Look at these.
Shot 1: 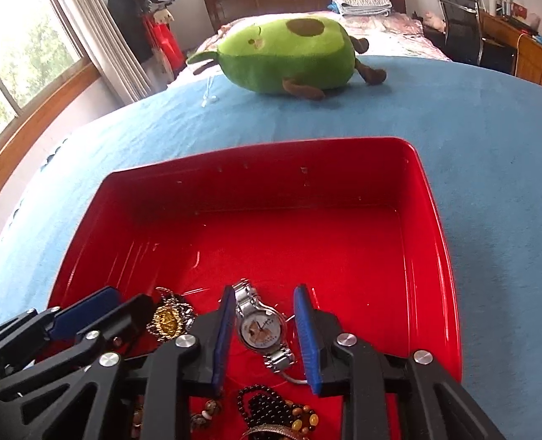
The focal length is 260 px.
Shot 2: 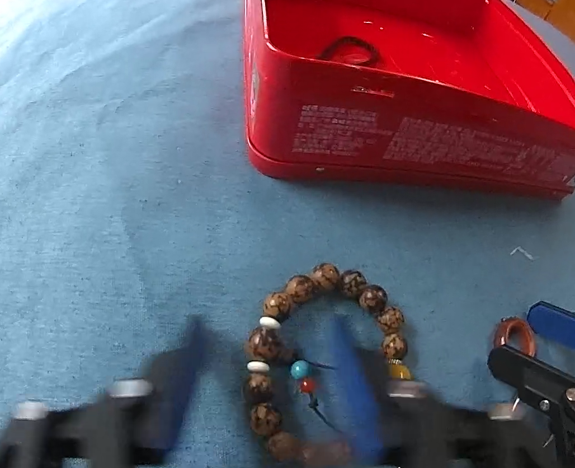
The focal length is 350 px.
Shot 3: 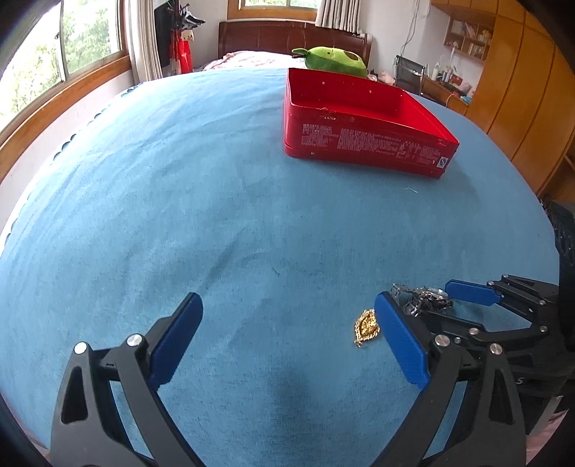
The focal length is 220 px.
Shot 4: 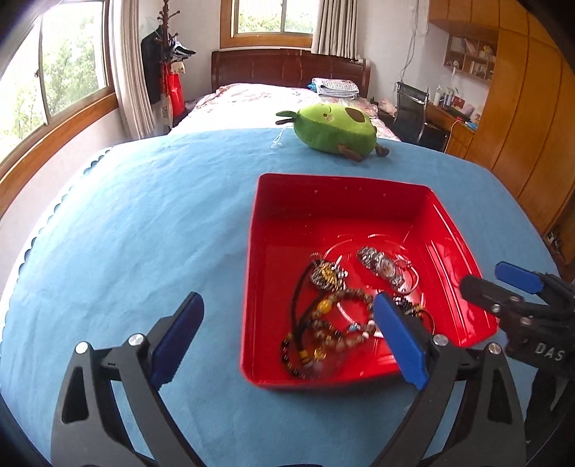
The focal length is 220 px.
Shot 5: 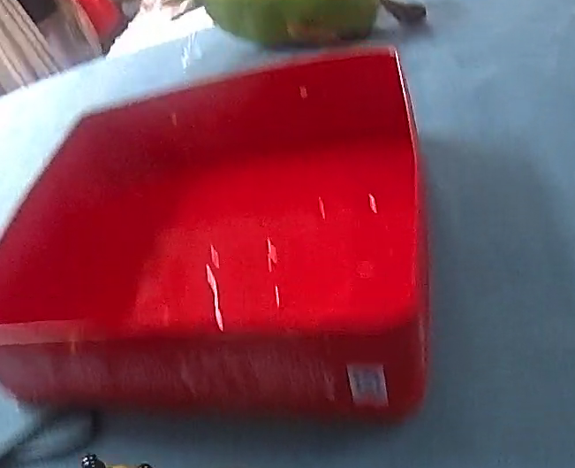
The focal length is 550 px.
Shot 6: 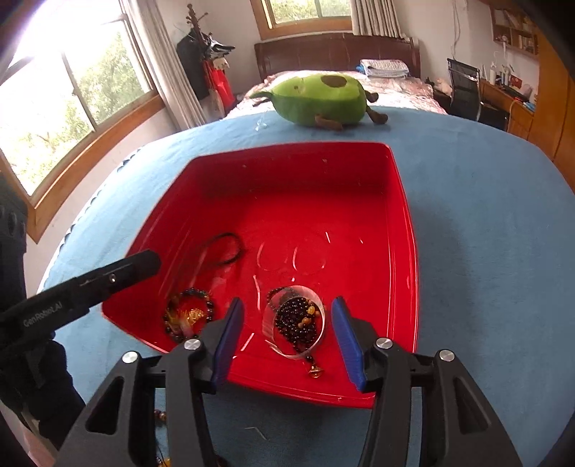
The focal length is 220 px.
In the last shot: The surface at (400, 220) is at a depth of 17 cm.
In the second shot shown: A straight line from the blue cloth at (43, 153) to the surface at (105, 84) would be 6 cm long.
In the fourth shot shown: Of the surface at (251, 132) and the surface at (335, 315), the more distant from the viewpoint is the surface at (251, 132).
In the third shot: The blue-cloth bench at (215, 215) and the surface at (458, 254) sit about 26 cm from each other.
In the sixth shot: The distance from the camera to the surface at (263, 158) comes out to 25 cm.
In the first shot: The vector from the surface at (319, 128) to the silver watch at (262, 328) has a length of 21 cm.
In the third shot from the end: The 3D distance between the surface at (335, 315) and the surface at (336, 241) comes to 10 cm.
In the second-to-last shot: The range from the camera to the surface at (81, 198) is 40 cm.
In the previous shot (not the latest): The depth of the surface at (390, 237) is 32 cm.
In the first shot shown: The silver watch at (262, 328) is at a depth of 15 cm.
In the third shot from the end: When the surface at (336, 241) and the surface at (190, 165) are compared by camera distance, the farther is the surface at (190, 165).
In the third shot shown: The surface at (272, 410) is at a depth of 11 cm.
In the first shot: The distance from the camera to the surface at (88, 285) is 17 cm.
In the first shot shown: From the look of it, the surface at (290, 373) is 14 cm from the camera.
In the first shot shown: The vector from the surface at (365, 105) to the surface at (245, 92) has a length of 18 cm.
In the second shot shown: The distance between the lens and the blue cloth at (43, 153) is 15 cm.
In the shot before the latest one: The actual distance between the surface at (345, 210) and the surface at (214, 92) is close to 13 cm.
